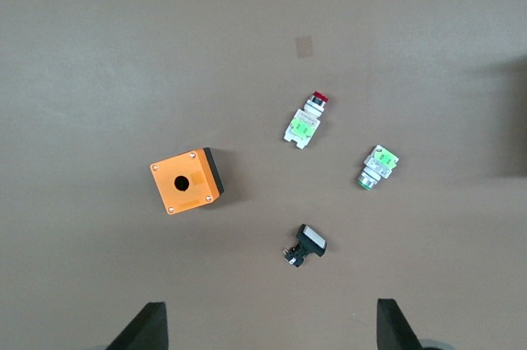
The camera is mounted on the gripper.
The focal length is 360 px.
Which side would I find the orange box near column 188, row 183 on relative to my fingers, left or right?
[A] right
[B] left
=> [B]
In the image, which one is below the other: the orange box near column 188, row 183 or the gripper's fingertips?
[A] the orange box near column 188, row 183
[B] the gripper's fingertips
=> [B]
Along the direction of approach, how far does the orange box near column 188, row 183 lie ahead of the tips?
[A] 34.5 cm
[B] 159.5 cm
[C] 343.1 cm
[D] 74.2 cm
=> [A]
